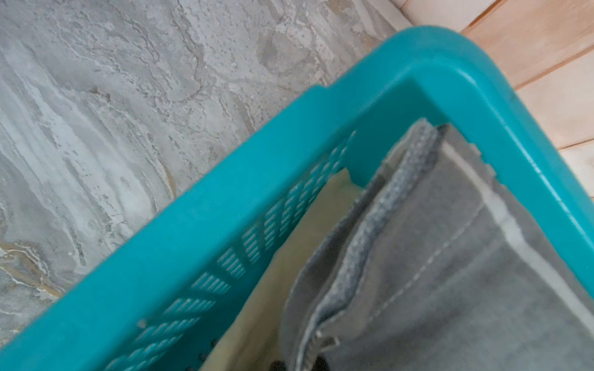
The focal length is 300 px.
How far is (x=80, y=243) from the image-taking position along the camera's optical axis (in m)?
0.161

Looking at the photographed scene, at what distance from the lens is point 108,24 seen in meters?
0.184

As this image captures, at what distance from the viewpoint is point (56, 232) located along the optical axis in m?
0.159

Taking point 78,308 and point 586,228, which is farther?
point 586,228

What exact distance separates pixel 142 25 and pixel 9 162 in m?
0.103

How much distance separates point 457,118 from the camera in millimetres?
116

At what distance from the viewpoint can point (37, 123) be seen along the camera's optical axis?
0.165m

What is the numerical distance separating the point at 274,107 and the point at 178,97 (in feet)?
0.199

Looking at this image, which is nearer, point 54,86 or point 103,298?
point 103,298

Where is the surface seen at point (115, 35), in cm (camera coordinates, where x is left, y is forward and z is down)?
(10.9, 18.4, -8.4)

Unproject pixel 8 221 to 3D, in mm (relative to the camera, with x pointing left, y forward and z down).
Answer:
(149, 154, 18)

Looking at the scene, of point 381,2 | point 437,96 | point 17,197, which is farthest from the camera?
point 381,2

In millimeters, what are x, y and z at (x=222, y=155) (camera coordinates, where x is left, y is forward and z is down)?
(47, 190, -17)

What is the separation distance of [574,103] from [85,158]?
0.346 meters

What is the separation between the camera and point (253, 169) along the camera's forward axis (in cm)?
8.7

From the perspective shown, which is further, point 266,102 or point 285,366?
point 266,102

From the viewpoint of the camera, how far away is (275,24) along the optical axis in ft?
0.706

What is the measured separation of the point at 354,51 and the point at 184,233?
0.652 feet

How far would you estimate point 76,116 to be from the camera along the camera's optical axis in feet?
0.560

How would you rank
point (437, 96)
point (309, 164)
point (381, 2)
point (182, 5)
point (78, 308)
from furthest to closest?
point (381, 2)
point (182, 5)
point (437, 96)
point (309, 164)
point (78, 308)

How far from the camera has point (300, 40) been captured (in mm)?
219

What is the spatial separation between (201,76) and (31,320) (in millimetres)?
155
